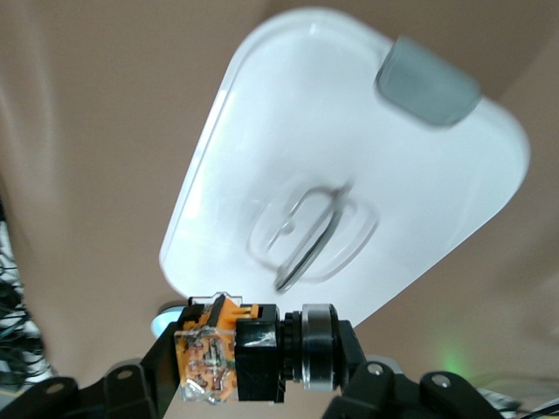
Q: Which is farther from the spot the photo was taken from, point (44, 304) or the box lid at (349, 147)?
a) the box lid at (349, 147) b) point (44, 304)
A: b
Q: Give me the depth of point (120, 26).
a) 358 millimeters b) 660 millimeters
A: a
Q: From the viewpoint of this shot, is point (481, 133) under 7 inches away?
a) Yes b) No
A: b
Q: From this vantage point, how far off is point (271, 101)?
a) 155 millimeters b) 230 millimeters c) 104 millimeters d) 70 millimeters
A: b
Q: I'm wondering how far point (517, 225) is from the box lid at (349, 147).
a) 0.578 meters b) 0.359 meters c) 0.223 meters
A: b
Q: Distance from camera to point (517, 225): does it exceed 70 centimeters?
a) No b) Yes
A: a
